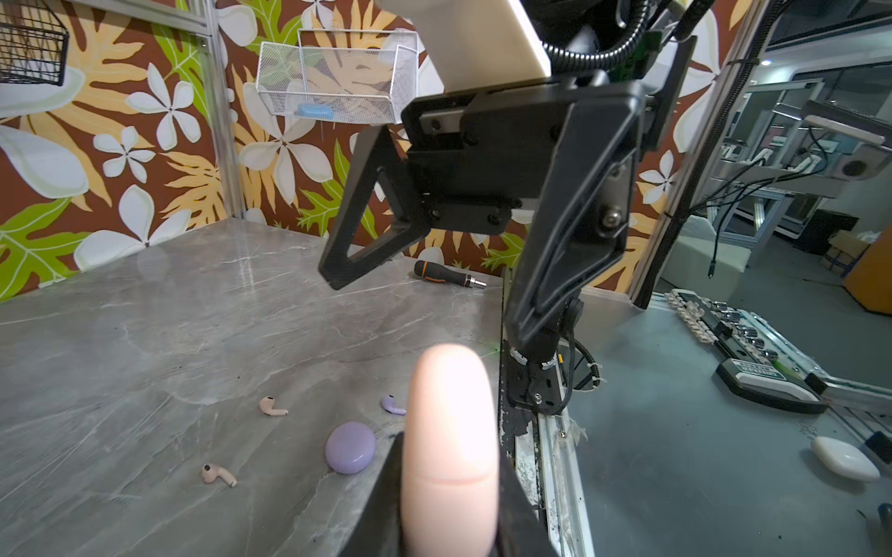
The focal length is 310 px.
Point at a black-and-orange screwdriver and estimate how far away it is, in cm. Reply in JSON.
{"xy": [443, 274], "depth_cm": 65.2}
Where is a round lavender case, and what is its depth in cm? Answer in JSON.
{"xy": [350, 454], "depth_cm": 30.9}
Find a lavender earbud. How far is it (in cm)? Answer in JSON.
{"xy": [390, 406], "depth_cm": 37.9}
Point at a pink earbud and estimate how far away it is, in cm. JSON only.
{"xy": [268, 405], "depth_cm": 35.5}
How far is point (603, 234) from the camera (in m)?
0.128
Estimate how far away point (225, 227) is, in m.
0.750
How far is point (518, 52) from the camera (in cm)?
12.7
